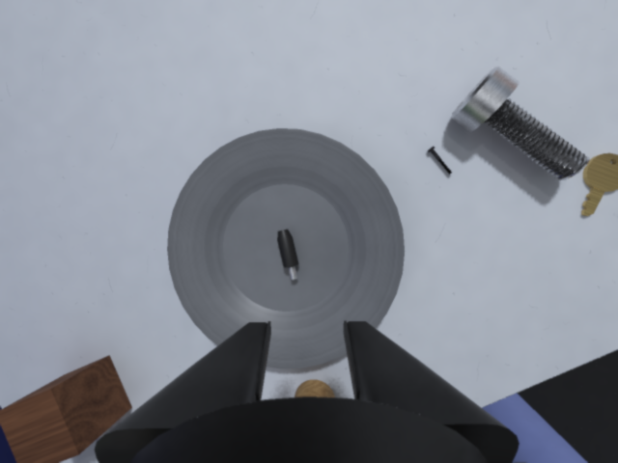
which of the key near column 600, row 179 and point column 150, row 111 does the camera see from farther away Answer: point column 150, row 111
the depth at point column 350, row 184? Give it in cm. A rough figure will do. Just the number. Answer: 21
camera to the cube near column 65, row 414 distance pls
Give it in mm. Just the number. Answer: 202
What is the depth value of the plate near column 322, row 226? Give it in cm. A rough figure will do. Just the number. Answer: 22
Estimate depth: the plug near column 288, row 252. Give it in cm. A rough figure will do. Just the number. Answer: 21
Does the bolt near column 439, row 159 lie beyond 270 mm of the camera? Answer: no
